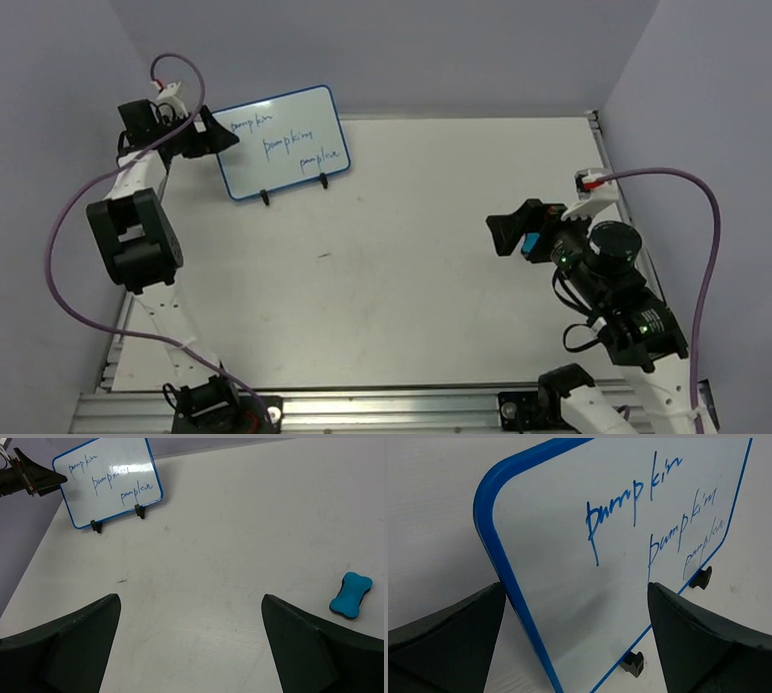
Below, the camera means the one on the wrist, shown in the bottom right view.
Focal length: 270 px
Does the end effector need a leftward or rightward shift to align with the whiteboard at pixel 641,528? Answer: Looks like right.
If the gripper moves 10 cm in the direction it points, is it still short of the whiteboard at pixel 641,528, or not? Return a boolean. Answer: false
